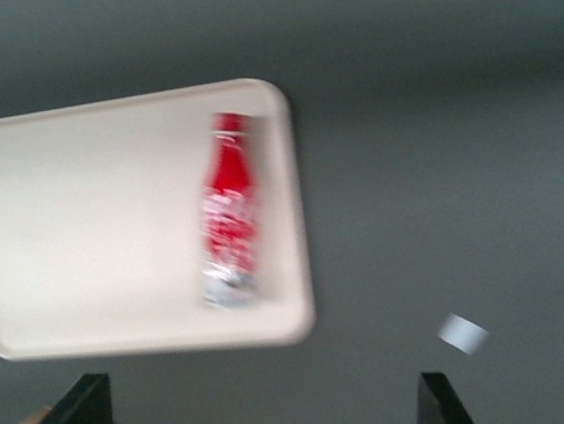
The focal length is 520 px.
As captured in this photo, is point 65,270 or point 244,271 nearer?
point 244,271

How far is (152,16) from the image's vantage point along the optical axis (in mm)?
537

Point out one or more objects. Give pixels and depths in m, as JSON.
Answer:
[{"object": "tray", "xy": [57, 229], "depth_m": 0.573}]

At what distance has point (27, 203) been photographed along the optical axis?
1.892ft

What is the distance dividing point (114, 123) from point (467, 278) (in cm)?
39.4

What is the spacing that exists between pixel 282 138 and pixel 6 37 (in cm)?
32.5

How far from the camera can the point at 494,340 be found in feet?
1.659

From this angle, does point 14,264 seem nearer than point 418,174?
No

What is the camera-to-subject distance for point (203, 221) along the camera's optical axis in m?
0.541

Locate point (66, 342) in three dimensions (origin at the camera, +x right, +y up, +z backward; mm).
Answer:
(-238, -144, -582)

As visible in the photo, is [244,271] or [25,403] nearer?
[244,271]

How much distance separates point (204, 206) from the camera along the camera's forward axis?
53.3cm

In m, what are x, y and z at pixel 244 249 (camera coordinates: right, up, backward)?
(-0.038, -0.038, -0.526)

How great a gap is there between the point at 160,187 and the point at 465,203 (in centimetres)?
31.0

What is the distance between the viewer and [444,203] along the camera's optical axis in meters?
0.504

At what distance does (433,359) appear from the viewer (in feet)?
1.696

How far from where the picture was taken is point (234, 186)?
51.4 cm

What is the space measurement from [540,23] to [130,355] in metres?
0.533
